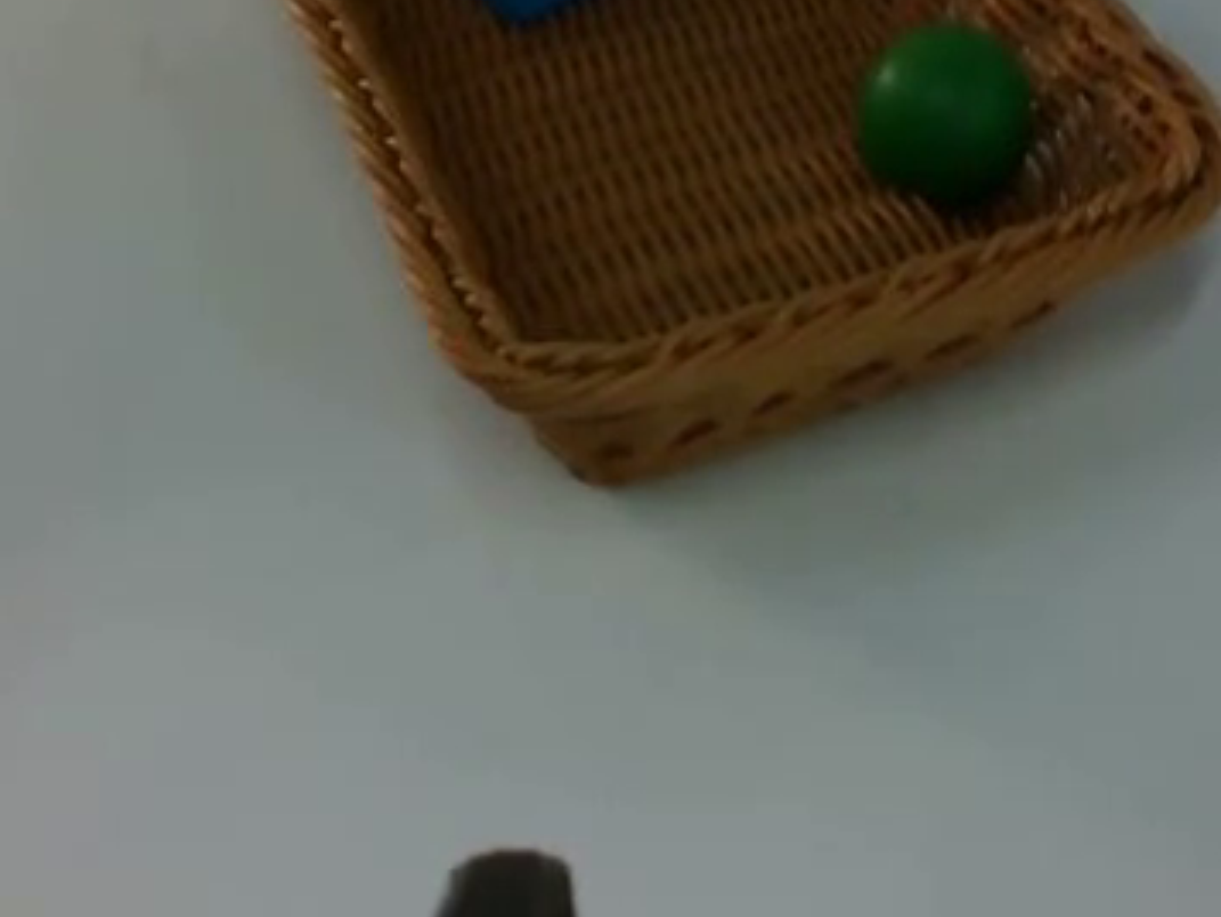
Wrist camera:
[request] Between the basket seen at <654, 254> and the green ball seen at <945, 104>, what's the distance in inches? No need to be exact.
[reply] 3 inches
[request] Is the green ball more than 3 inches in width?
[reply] nope
